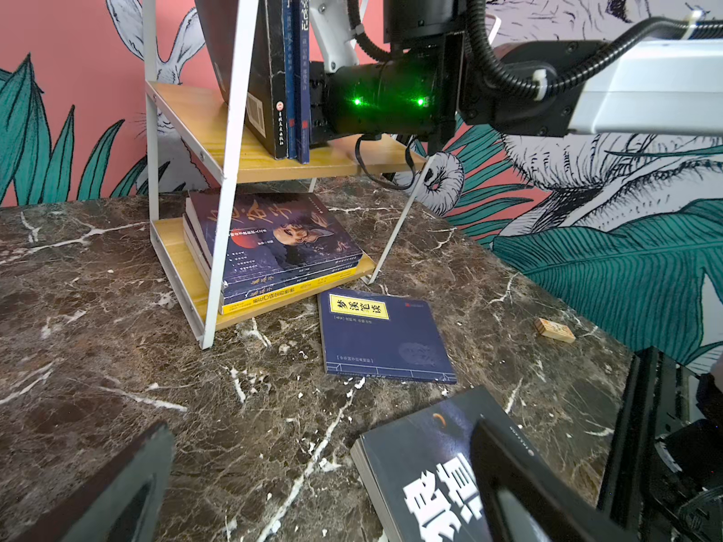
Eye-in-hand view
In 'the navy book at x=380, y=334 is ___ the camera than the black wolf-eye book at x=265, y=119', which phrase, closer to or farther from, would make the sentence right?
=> farther from
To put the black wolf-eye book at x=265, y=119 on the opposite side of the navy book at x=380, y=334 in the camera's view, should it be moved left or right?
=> right
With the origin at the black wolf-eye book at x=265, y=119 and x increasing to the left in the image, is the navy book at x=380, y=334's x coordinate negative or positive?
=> negative
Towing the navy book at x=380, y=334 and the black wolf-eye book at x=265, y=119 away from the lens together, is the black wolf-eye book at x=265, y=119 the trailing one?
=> yes
